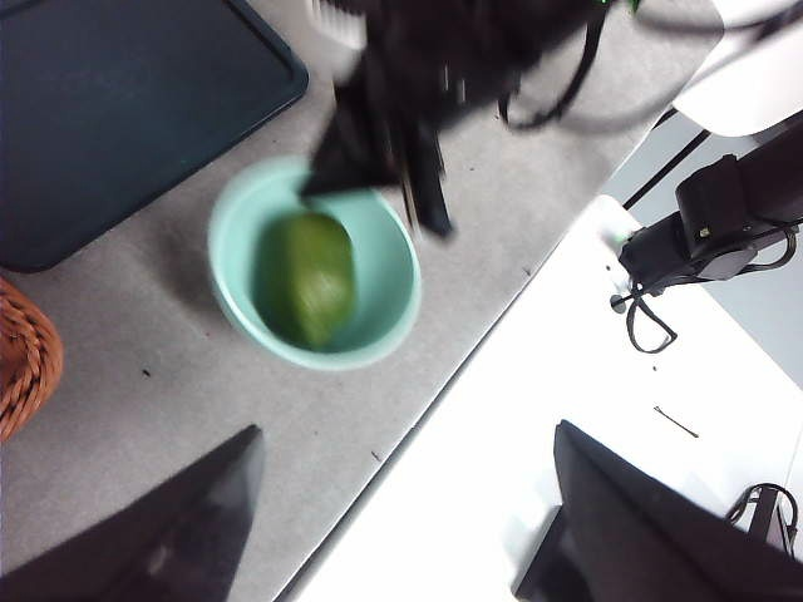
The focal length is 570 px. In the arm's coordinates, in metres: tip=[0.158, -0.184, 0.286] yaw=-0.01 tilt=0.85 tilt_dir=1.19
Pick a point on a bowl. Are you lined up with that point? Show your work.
Bowl: at (260, 197)
Where the gripper would land, going straight down: (247, 515)
Gap right in the picture ≈ -0.022 m (measured in the arm's xy plane; from this camera angle, the point appears right of the landing spot)
Gap up in the picture ≈ 0.177 m
Picture right, in the arm's axes = (cos(yaw), sin(yaw)) = (cos(-0.01), sin(-0.01)) = (1.000, -0.010)
Picture up, in the arm's axes = (-sin(yaw), cos(yaw)) = (0.010, 1.000)
Move = gap right × picture right + gap up × picture up = -0.022 × (1.000, -0.010) + 0.177 × (0.010, 1.000) = (-0.020, 0.177) m
Goal = tip + move = (0.158, -0.184) + (-0.020, 0.177) = (0.138, -0.007) m
Distance to move = √((-0.020)² + 0.177²) = 0.178 m
Lined up (within 0.02 m)? 0.178 ≥ 0.02, so no
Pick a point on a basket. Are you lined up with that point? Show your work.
Basket: at (31, 351)
Where the gripper would land, going straight down: (247, 515)
Gap right in the picture ≈ -0.118 m
Gap up in the picture ≈ 0.069 m
Picture right, in the arm's axes = (cos(yaw), sin(yaw)) = (cos(-0.01), sin(-0.01)) = (1.000, -0.010)
Picture up, in the arm's axes = (-sin(yaw), cos(yaw)) = (0.010, 1.000)
Move = gap right × picture right + gap up × picture up = -0.118 × (1.000, -0.010) + 0.069 × (0.010, 1.000) = (-0.117, 0.070) m
Goal = tip + move = (0.158, -0.184) + (-0.117, 0.070) = (0.041, -0.114) m
Distance to move = √((-0.117)² + 0.070²) = 0.136 m
Lined up (within 0.02 m)? 0.136 ≥ 0.02, so no
